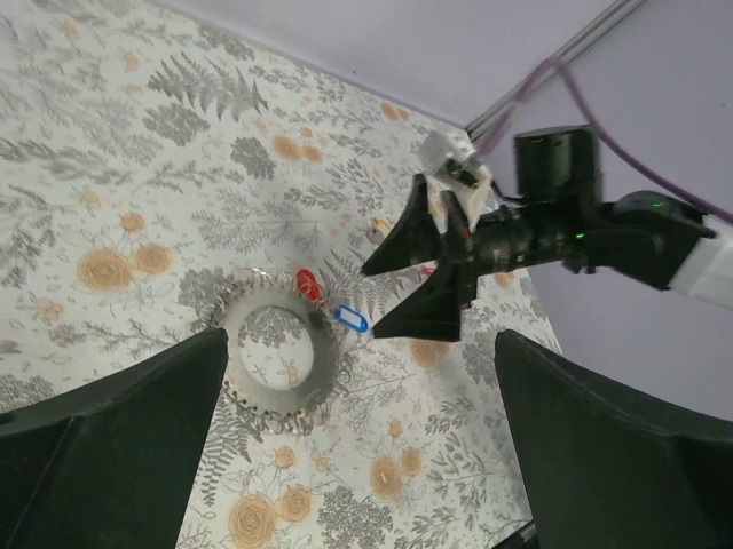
sideways offset of the red tag at (306, 279) from fingertips - Left by 2.6 in.
the blue tag at (345, 313) left/right of gripper - Left.
forward gripper travel left to the red tag at (306, 279) - 9.4 in.
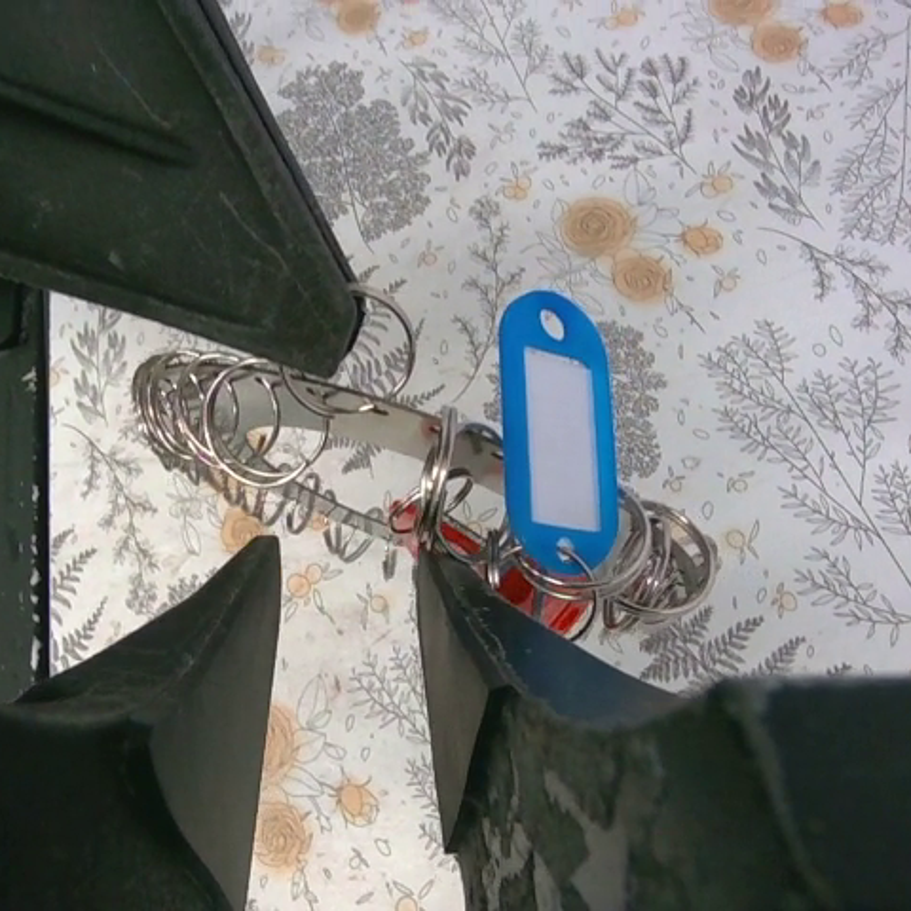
sideways offset of the blue-tagged key from fingertips - Right by 1.3 in.
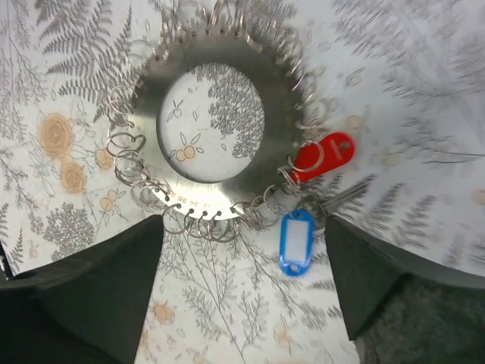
sideways offset of the blue tag at (297, 224) from fingertips - Right by 1.4 in.
